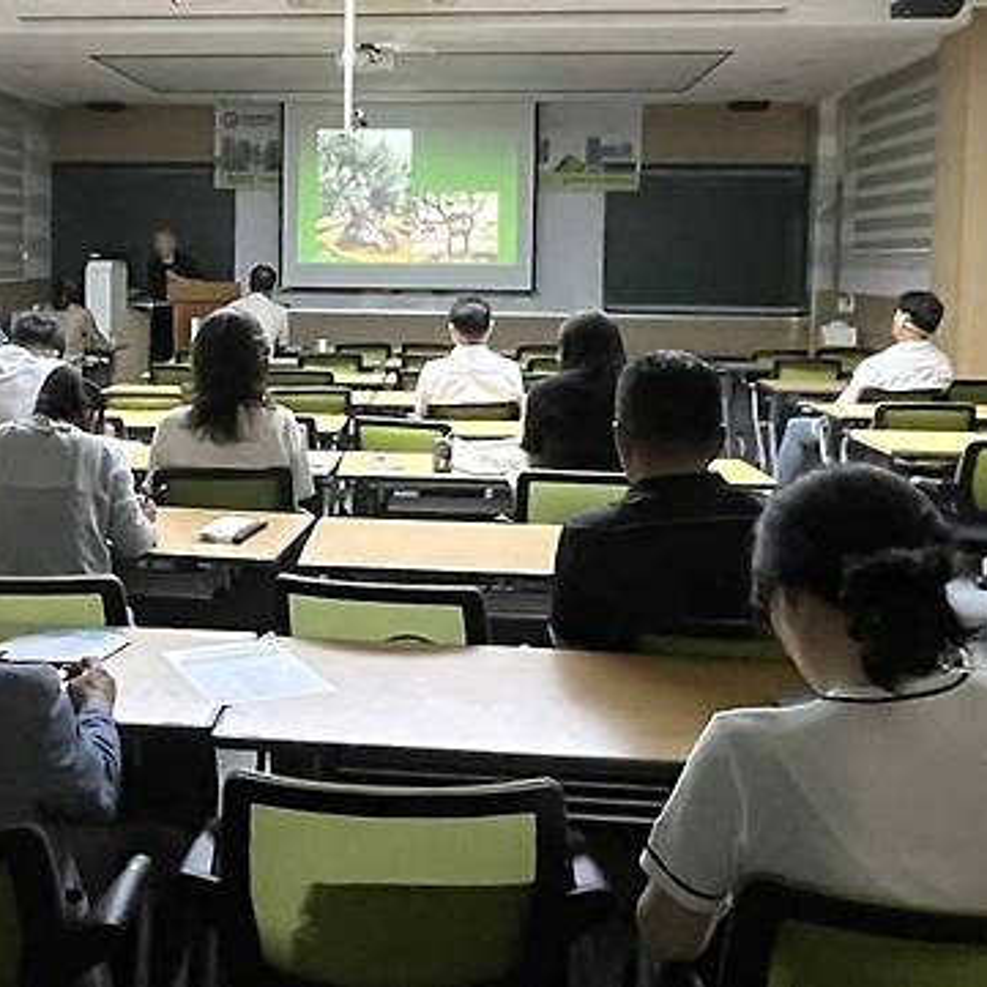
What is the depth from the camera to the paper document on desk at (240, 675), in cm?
262.5
